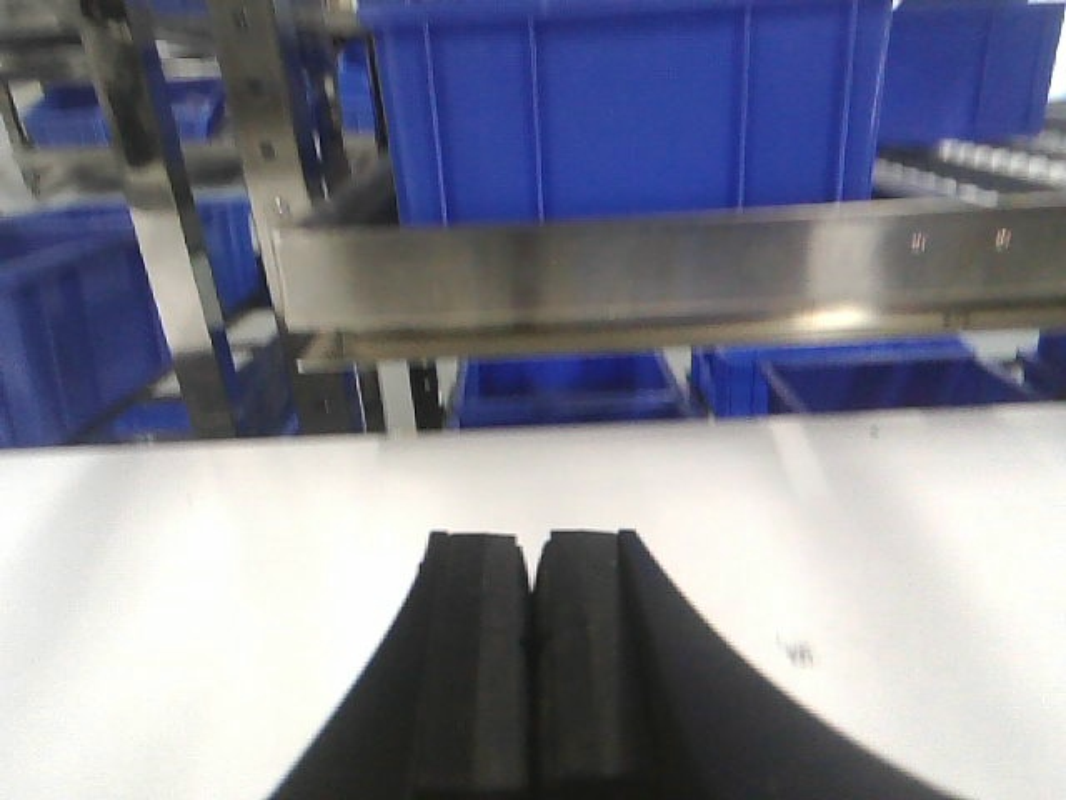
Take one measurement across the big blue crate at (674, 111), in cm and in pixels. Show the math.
Physical span ≈ 32.2 cm
Edges: (387, 111), (876, 111)
Span in pixels = 876 - 387 = 489 px
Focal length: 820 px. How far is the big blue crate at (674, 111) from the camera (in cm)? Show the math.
Distance from the camera = focal length · physical span / span in pixels = 820 · 32.2 / 489 = 54.0 cm
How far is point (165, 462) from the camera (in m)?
0.63
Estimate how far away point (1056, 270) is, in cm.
57.4
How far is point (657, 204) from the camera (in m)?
0.57
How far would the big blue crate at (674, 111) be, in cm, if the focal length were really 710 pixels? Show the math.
Distance from the camera = focal length · physical span / span in pixels = 710 · 32.2 / 489 = 46.8 cm
